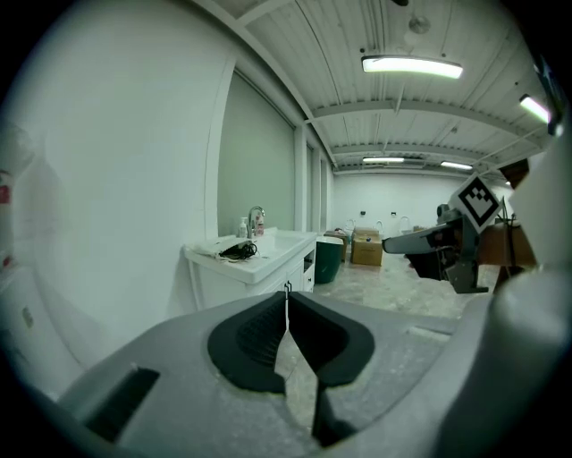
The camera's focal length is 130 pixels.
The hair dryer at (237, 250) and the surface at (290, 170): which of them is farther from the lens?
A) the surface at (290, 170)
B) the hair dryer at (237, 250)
A
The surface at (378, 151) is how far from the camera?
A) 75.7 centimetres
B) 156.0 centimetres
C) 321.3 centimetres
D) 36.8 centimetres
C
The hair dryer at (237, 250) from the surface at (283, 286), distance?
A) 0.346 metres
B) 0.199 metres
A
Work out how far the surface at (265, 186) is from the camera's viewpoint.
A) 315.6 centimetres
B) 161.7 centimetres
B
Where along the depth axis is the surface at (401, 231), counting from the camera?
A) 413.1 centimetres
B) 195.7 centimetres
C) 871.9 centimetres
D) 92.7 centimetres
A
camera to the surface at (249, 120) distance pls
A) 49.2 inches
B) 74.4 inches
A
